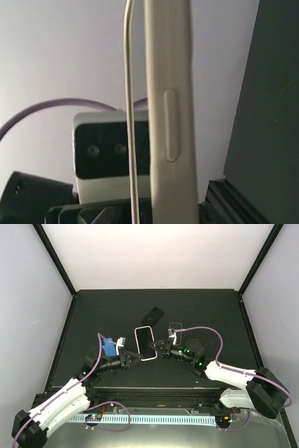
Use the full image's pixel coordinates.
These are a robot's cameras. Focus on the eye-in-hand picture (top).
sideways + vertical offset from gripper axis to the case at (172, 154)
The move is 0.00 meters right and 0.04 meters up.
